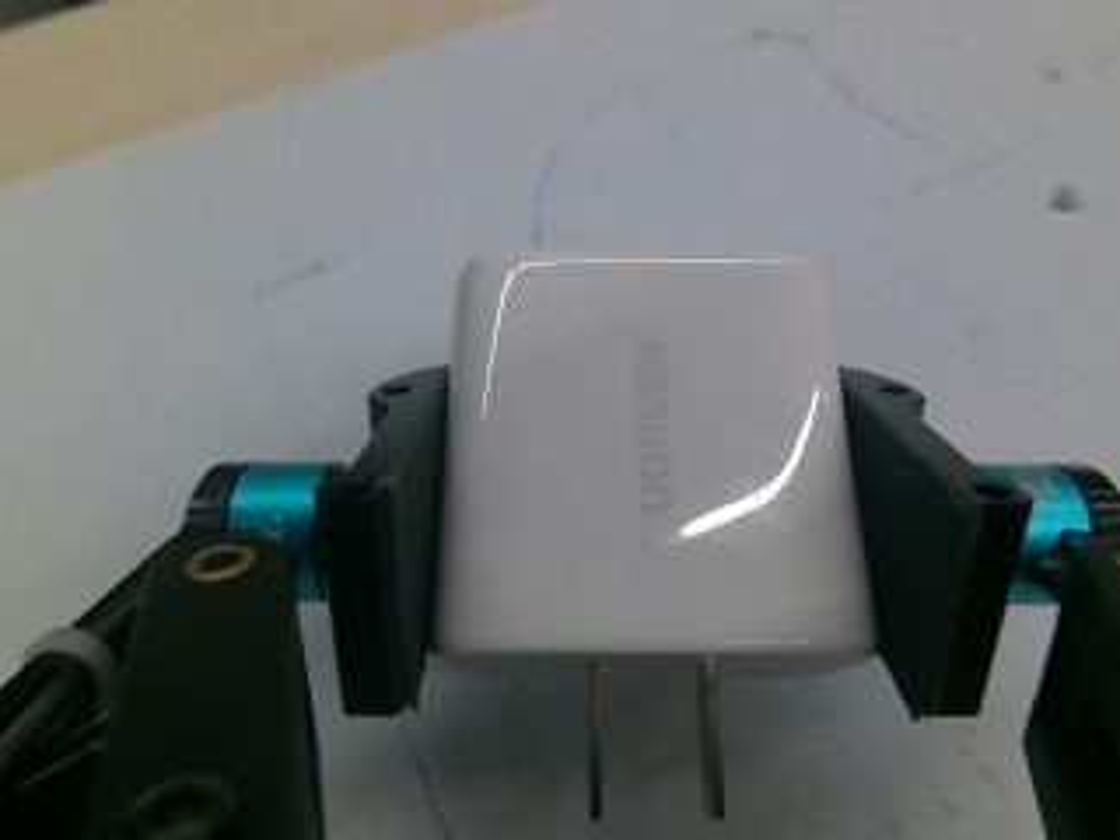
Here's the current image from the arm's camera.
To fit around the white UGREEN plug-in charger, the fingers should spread 5 cm.
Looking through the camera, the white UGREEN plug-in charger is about 9 cm away.
